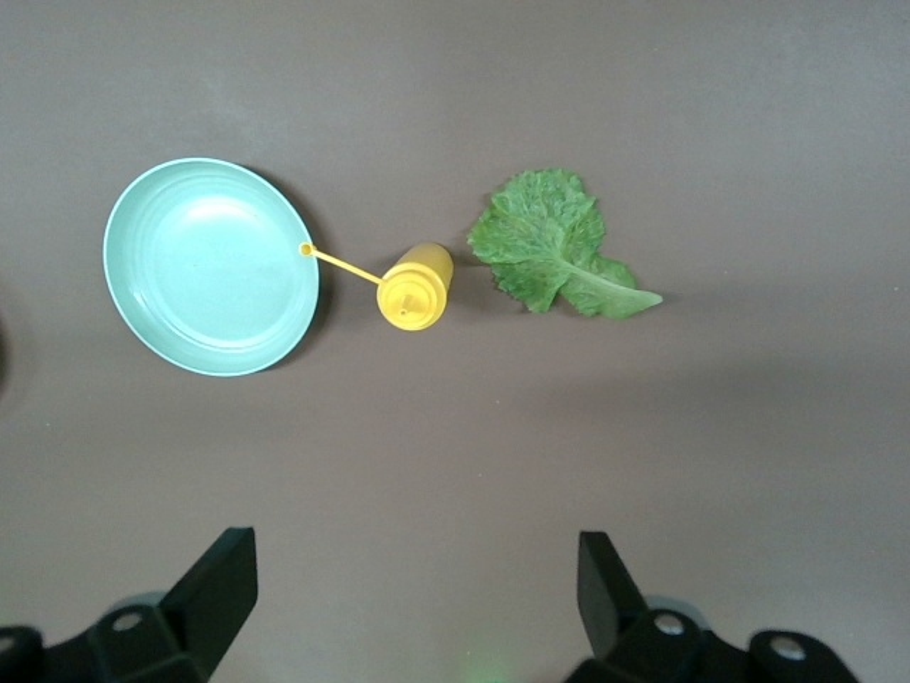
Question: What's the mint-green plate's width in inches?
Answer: 7.8 inches

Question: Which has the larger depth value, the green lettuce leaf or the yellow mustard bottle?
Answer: the green lettuce leaf

